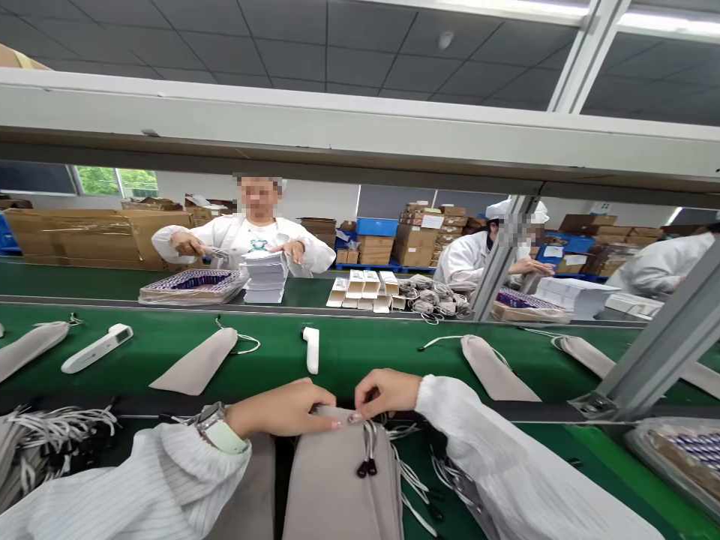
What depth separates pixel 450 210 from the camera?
11.263 ft

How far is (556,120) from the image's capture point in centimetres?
25.0

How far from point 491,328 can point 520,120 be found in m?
0.690

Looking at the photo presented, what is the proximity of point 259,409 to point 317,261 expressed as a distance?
70.4 cm

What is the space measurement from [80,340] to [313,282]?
747mm

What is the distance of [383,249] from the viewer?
3499 millimetres

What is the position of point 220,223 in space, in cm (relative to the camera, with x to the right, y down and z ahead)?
(-59.4, -26.3, 92.7)

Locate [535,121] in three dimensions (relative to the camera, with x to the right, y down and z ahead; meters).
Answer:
(0.165, -0.188, 0.246)

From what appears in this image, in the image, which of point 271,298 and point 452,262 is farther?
point 452,262

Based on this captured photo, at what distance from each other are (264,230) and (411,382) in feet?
3.129

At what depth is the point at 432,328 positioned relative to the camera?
675 millimetres

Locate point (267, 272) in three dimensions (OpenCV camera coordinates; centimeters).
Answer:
(-27.4, 0.8, 65.9)

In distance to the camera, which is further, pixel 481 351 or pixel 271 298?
pixel 271 298

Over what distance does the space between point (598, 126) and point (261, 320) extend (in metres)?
0.701

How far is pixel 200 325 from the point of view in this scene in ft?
1.812

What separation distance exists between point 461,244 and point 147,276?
4.920 feet

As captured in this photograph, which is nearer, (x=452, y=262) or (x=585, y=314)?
(x=585, y=314)

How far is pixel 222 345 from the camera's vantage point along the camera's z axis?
0.430 metres

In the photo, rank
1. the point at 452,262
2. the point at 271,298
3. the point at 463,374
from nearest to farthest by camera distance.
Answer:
the point at 463,374
the point at 271,298
the point at 452,262

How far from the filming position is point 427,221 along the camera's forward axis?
3.408 metres

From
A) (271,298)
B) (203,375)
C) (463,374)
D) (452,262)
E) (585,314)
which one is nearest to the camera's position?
(203,375)

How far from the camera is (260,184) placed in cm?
91.0

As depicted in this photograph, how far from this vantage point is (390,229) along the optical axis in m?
3.459
